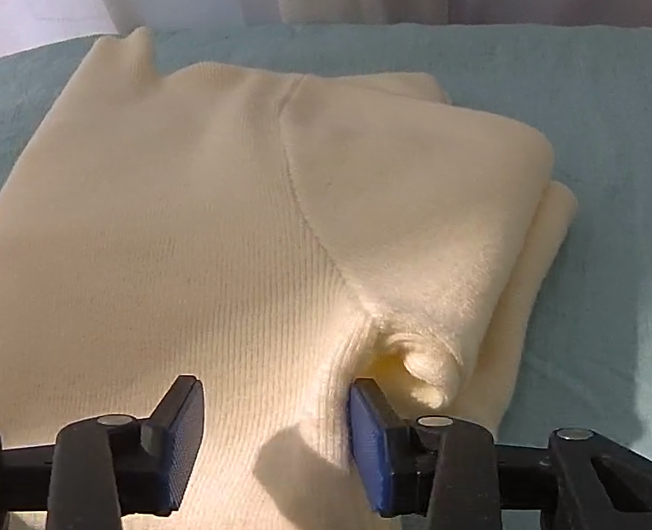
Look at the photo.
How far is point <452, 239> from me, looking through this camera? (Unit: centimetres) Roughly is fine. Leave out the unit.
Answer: 22
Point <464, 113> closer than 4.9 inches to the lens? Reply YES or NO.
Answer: NO
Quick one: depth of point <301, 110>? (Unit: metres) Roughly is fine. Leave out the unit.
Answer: 0.29
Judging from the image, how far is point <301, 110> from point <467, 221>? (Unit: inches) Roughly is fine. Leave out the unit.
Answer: 4
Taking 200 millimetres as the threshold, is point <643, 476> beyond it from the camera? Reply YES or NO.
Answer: NO
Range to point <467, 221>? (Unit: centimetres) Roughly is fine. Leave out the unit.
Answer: 22
